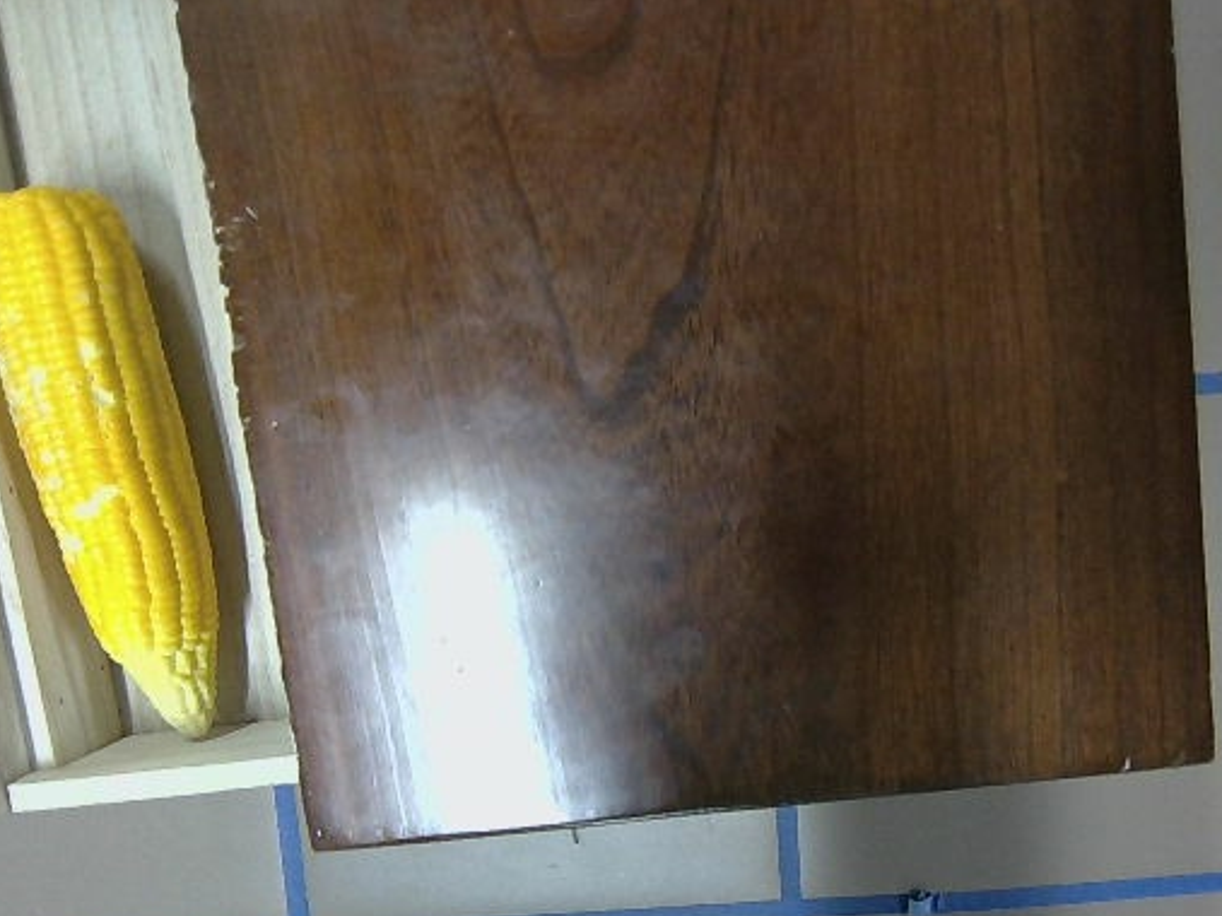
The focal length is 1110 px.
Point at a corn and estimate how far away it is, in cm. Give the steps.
Location: (54, 259)
Edges: (32, 188), (183, 734)
Apparent span = sqrt((183 - 32)^2 + (734 - 188)^2) = 566 px
True span: about 18.9 cm
Depth = focal length * true span / apparent span = 1110 * 18.9 / 566 = 37.1 cm
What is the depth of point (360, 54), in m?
0.298
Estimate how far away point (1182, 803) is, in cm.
53.2
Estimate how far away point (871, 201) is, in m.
0.301
